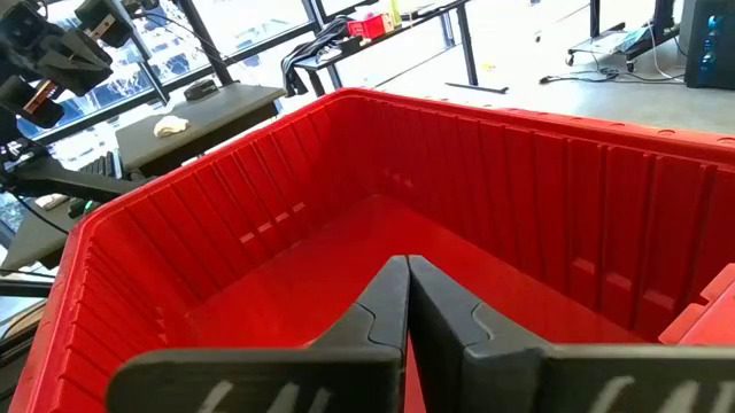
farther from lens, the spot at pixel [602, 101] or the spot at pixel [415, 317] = the spot at pixel [602, 101]
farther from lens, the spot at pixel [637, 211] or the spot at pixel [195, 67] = the spot at pixel [195, 67]
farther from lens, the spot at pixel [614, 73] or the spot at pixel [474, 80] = the spot at pixel [474, 80]
